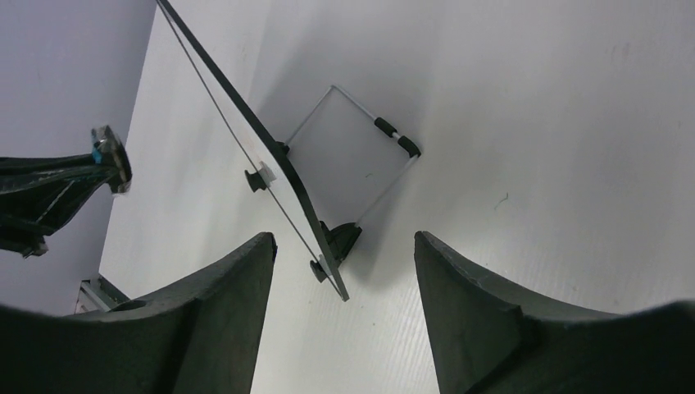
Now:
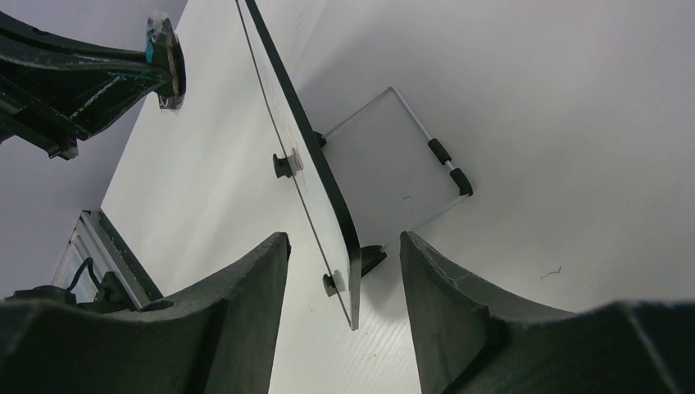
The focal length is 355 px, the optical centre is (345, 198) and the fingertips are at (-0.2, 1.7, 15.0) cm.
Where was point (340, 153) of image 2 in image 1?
[303, 155]
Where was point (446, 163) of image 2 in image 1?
[393, 135]
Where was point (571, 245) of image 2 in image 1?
[510, 172]
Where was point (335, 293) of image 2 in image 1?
[325, 277]
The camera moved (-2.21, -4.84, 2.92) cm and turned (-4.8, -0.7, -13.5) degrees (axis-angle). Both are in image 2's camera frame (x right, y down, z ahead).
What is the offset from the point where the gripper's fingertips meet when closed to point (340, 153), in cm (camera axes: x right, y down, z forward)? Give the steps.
Match in image 1: (303, 155)
Lens distortion: small
Corrected for the turn = (303, 155) rotated by (4.8, 0.7, 13.5) degrees = (322, 116)
Disparity in y = 116 - 153 = -37 px
Pixels from centre = 116 - 198 = -82 px
Depth = (focal length * move down - pixels from centre * move ahead) / disparity = (355 * (-4.84) - (-82) * 2.92) / (-37) = (-1718.2 - (-239.44)) / (-37) = -1478.76 / (-37) = 40.0 cm
Right of the camera = (x - centre x) * depth / focal length = (340 - 345) * 40.0 / 355 = -0.6 cm
Down from the camera = (y - centre y) * depth / focal length = (153 - 198) * 40.0 / 355 = -5.1 cm
Offset = (right, down, depth) - fingertips = (-0.6, -5.1, 40.0) - (-0.2, 1.7, 15.0) = (-0.4, -6.8, 25.0) cm
Between the fingers? no
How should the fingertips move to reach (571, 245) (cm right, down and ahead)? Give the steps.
Match in image 1: (510, 172)
Lens distortion: small
Corrected for the turn = (510, 172) rotated by (4.8, 0.7, 13.5) degrees = (521, 182)
Disparity in y = 182 - 245 = -63 px
Pixels from centre = 182 - 198 = -16 px
Depth = (focal length * move down - pixels from centre * move ahead) / disparity = (355 * (-4.84) - (-16) * 2.92) / (-63) = (-1718.2 - (-46.72)) / (-63) = -1671.48 / (-63) = 26.5 cm
Right of the camera = (x - centre x) * depth / focal length = (571 - 345) * 26.5 / 355 = 16.9 cm
Down from the camera = (y - centre y) * depth / focal length = (245 - 198) * 26.5 / 355 = 3.5 cm
Offset = (right, down, depth) - fingertips = (16.9, 3.5, 26.5) - (-0.2, 1.7, 15.0) = (17.1, 1.8, 11.5) cm
Between the fingers? no
